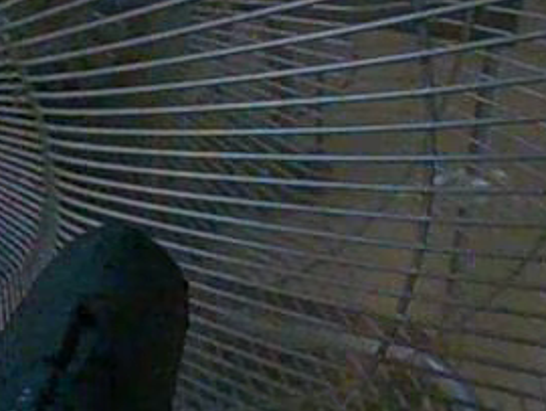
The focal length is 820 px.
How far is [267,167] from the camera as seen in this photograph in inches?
7.51

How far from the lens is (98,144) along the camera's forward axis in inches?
7.25

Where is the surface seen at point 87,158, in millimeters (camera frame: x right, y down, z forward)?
(-41, -10, 186)

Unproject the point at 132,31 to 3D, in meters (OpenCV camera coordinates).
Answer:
(-0.027, -0.034, 0.165)

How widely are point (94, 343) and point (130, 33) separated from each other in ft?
0.344

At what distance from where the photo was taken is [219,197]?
7.60 inches

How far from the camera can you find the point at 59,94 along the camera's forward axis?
17.6 cm

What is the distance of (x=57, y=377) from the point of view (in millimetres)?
67

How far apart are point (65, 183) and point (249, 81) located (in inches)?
1.94

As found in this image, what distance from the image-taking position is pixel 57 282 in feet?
0.266

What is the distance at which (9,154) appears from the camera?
0.185 metres

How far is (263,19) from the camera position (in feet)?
0.538

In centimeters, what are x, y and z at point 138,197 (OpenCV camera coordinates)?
(-3.1, -0.2, 19.2)

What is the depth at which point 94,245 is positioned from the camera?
0.091 m

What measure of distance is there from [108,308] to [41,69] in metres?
0.108
